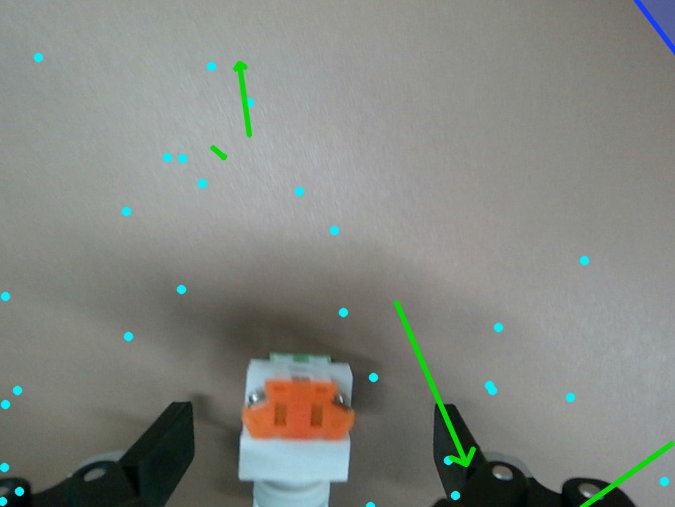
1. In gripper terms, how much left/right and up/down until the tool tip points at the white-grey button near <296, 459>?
0.5 centimetres to the left, then 0.4 centimetres down
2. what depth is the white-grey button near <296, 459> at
roughly 13.8 centimetres
